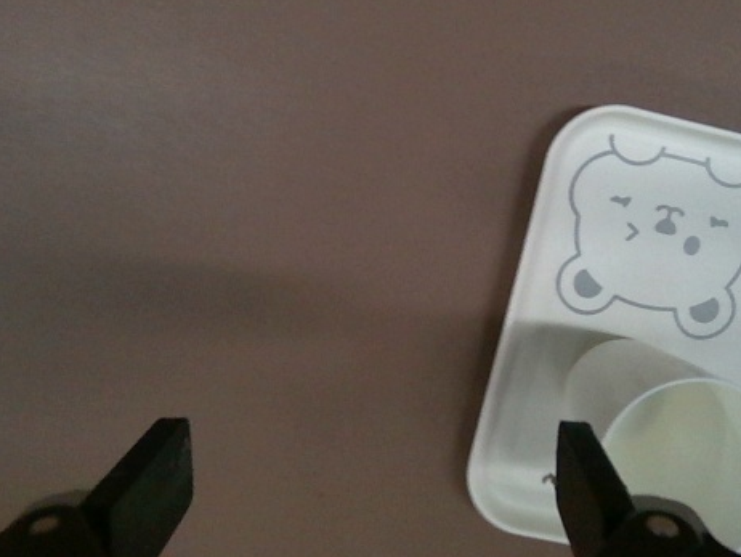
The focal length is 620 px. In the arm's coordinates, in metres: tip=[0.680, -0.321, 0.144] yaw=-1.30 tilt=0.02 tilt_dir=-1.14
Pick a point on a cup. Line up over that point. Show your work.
Cup: pixel (693, 461)
Going straight down, the gripper lands at: (385, 317)
Error right in the picture ≈ 0.142 m
Error up in the picture ≈ -0.063 m
Picture right, in the arm's axes = (cos(yaw), sin(yaw)) = (cos(-1.30), sin(-1.30)) = (0.267, -0.964)
Picture up, in the arm's axes = (-sin(yaw), cos(yaw)) = (0.964, 0.267)
Move = error right × picture right + error up × picture up = 0.142 × (0.267, -0.964) + (-0.063) × (0.964, 0.267) = (-0.023, -0.154) m
Goal = tip + move = (0.680, -0.321) + (-0.023, -0.154) = (0.657, -0.475) m
Distance to move = √((-0.023)² + (-0.154)²) = 0.156 m
Already lined up (within 0.02 m)? 0.156 ≥ 0.02, so no
